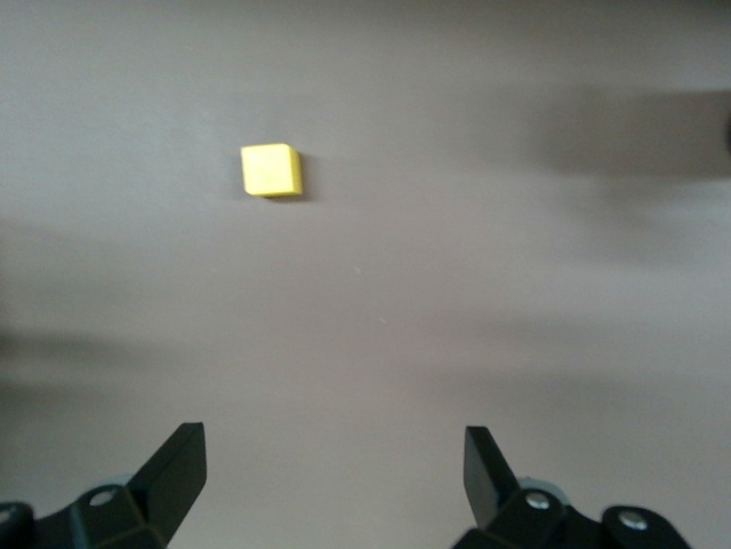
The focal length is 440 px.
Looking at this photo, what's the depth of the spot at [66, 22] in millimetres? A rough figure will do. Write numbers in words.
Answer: Four hundred ninety-eight millimetres.
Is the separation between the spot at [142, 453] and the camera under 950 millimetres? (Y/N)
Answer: Y.
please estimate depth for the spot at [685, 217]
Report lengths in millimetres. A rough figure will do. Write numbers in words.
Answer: Five hundred two millimetres.
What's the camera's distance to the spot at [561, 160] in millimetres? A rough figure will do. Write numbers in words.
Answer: Four hundred ninety-eight millimetres.
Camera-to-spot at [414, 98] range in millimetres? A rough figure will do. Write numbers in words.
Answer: Four hundred ninety-five millimetres.
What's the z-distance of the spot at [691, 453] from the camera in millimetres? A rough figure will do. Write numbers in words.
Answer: Five hundred forty-one millimetres.
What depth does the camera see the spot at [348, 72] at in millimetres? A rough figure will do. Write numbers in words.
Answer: Four hundred ninety-four millimetres.
